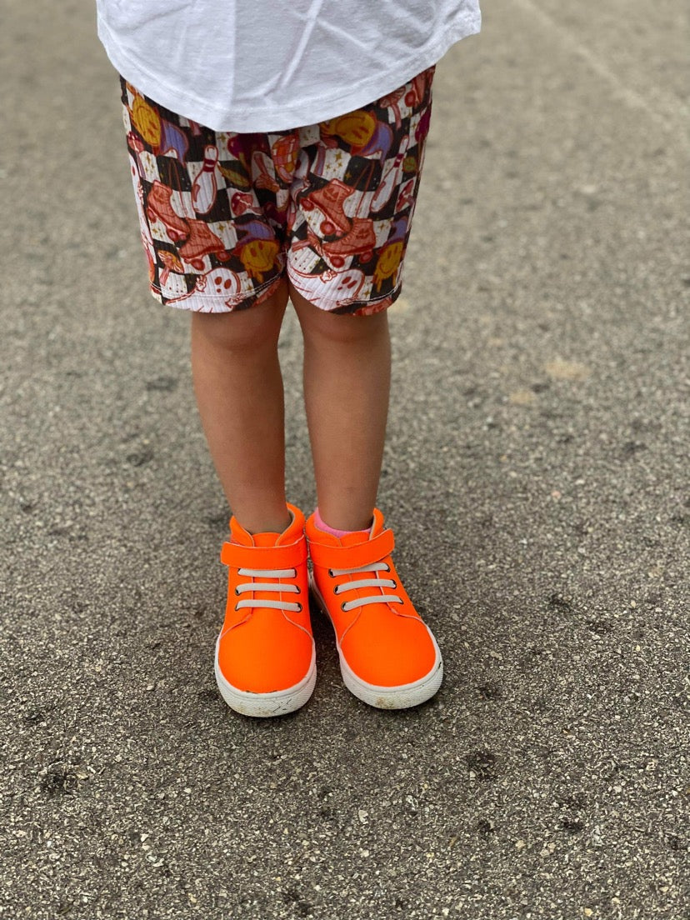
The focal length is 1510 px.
The photo places the spot at pixel [443, 349] at a depth of 1.481 m.
Taking depth into account, the patterned shorts located at [277, 202] and the orange high-top sneaker located at [267, 622] are 0.308 m apart.
The actual distance between the spot at pixel [181, 182] and the spot at pixel [443, 349] is close to 0.558 m.
The distance between the lens and the orange high-top sneaker located at [267, 622] is 1.097 m.
